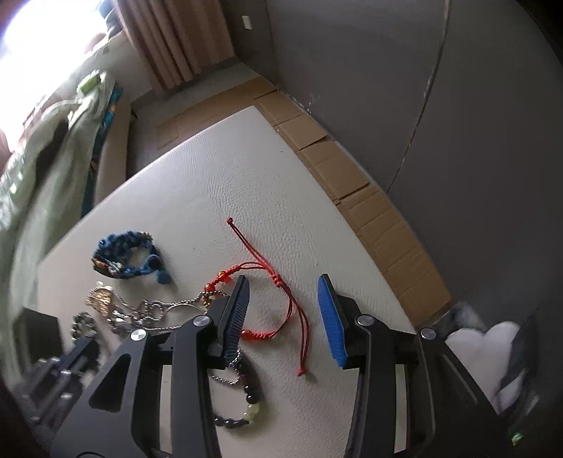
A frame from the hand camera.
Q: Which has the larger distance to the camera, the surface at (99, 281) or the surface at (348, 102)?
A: the surface at (348, 102)
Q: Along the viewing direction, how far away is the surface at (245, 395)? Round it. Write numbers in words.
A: eleven centimetres
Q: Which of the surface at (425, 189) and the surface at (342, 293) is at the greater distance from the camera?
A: the surface at (425, 189)
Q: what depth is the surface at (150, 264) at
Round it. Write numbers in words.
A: fourteen centimetres
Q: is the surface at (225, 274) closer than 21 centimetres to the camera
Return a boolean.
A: true
